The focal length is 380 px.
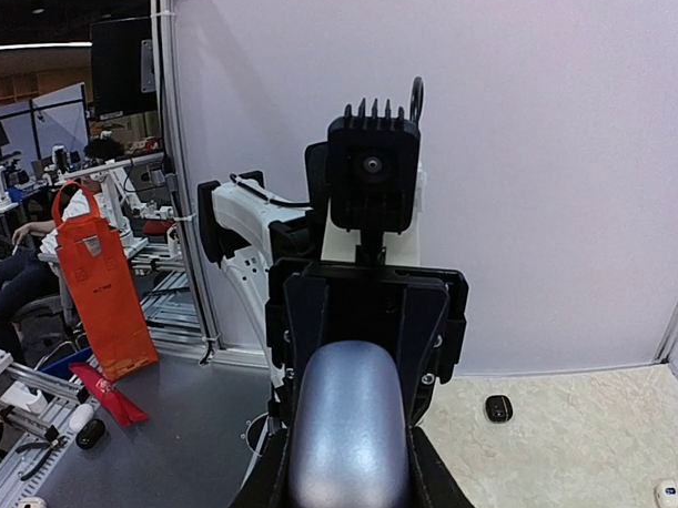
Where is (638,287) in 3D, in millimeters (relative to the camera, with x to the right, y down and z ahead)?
(596, 69, 587)

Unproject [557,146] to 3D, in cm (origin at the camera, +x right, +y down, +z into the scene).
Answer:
(34.5, -16.8, 51.2)

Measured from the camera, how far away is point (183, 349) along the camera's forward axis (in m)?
0.753

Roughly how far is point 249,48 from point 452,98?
1.043 feet

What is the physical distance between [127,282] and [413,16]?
0.650m

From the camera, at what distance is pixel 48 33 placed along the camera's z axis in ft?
10.363

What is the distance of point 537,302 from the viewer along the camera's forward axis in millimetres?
629

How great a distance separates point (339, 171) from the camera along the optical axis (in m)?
0.149

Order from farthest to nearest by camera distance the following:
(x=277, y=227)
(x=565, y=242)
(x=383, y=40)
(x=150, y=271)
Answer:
(x=150, y=271), (x=565, y=242), (x=383, y=40), (x=277, y=227)

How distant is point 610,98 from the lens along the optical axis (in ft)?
1.516

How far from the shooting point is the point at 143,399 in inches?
24.15

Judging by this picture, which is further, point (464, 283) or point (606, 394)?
point (606, 394)

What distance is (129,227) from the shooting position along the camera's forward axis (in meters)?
1.187

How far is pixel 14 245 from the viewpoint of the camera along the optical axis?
1.623m

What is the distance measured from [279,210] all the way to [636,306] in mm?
721

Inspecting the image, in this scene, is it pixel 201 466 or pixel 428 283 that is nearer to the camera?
pixel 428 283

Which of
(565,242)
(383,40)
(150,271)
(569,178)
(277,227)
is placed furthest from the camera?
(150,271)

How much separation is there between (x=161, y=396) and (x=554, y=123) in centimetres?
82.6

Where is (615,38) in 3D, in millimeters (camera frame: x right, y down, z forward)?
(438, -342, 419)

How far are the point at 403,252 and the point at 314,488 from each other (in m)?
0.189

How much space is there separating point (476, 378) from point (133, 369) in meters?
0.676

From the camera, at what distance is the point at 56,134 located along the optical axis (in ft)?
10.423

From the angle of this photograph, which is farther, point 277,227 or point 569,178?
point 569,178
